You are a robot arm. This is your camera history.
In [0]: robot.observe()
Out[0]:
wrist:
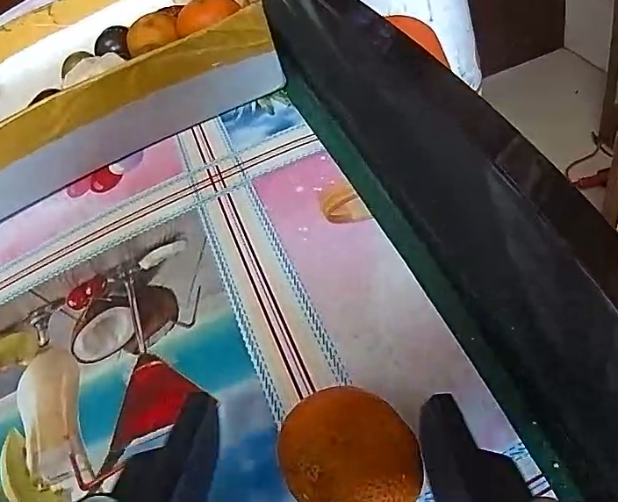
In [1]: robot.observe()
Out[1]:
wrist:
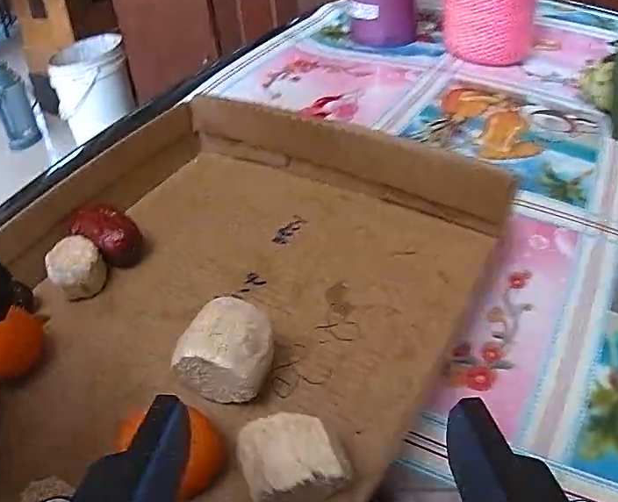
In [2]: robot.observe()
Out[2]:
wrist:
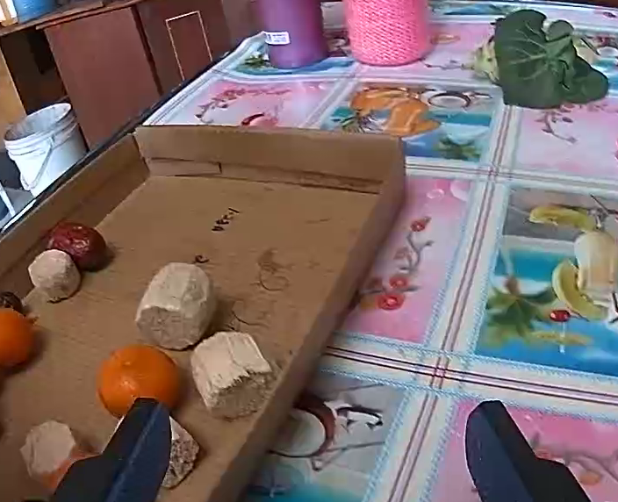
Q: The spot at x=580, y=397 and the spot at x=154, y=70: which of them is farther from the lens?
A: The spot at x=154, y=70.
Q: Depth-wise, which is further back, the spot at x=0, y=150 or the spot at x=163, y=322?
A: The spot at x=0, y=150.
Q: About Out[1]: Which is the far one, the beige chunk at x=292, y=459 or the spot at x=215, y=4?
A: The spot at x=215, y=4.
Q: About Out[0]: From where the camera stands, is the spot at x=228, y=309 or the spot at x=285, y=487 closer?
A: The spot at x=285, y=487.
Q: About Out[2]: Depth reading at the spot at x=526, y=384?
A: About 19.7 centimeters.
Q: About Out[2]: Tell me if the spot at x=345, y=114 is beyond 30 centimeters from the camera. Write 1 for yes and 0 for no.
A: 1
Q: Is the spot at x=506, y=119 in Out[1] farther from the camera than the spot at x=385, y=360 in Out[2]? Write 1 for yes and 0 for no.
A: 1
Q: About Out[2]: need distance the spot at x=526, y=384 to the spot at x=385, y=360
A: About 6.0 centimeters.
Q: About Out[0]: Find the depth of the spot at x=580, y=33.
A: About 132.8 centimeters.
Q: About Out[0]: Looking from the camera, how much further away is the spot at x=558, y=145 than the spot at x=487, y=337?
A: About 102.9 centimeters.
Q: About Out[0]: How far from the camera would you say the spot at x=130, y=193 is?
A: About 21.4 centimeters.
